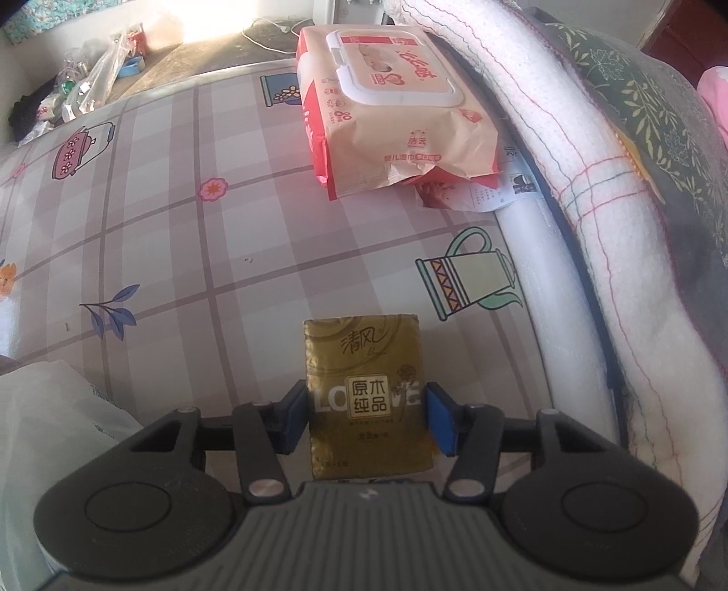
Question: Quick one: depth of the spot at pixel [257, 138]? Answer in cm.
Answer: about 21.7 cm

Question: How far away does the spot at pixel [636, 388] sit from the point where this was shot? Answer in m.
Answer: about 0.147 m

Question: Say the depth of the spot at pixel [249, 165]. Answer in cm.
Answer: about 20.8 cm

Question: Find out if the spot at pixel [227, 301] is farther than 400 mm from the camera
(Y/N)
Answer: N

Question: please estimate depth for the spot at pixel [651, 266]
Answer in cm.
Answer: about 13.6 cm

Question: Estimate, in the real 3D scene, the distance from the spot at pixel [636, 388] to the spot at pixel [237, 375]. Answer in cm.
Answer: about 22.4 cm

